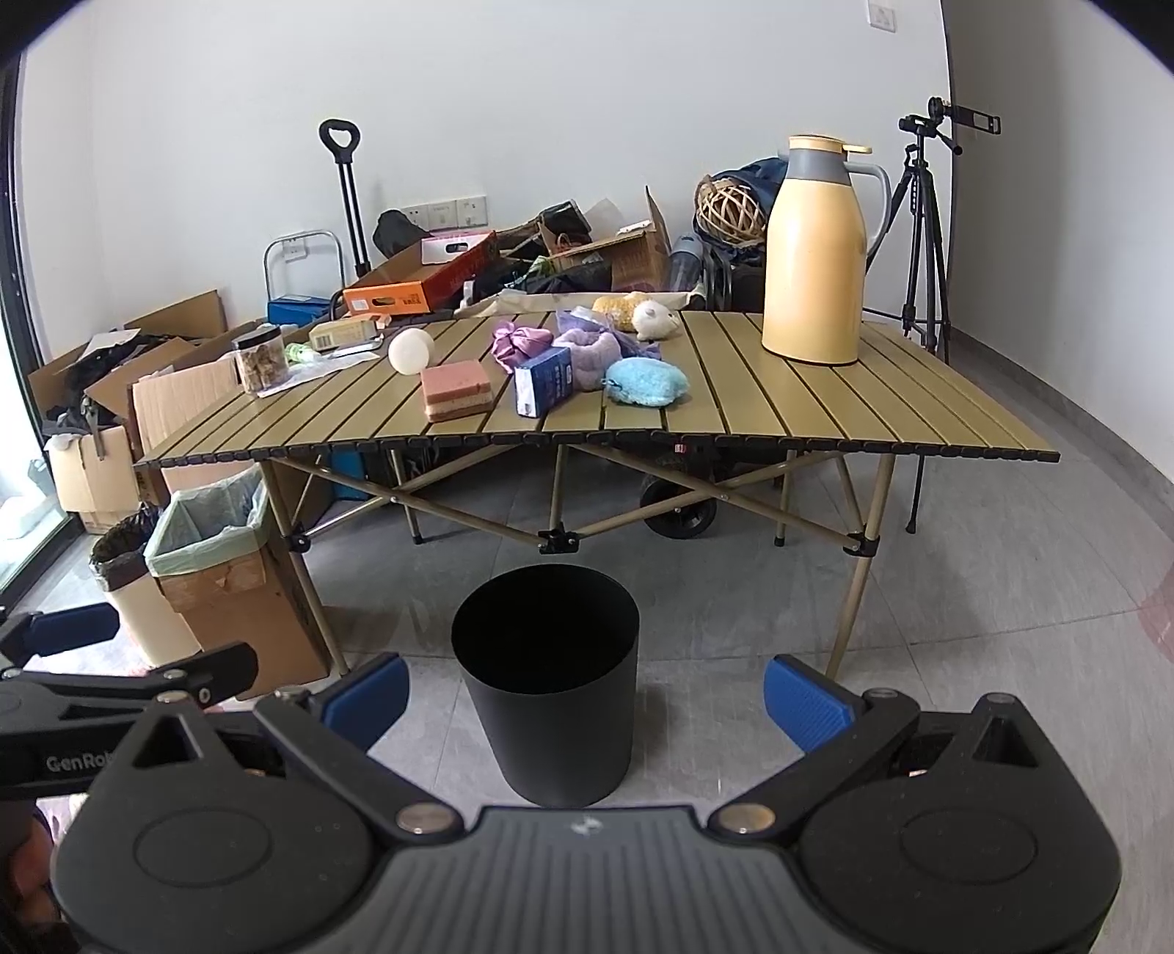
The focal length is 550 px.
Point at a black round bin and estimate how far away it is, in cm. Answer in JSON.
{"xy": [548, 675], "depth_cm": 80.8}
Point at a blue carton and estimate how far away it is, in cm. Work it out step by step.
Location: (541, 381)
Edge pixels: (542, 352), (546, 415)
Apparent size = √((546 − 542)² + (415 − 352)²) = 63 px
Physical size ≈ 6.5 cm
Distance = focal length × physical size / apparent size = 550 × 6.5 / 63 = 56.7 cm
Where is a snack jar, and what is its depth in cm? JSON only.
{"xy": [261, 358], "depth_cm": 72.9}
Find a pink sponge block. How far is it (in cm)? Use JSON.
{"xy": [456, 388], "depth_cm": 54.9}
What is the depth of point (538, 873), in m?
0.047
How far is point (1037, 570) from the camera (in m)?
1.008
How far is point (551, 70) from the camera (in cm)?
109.9
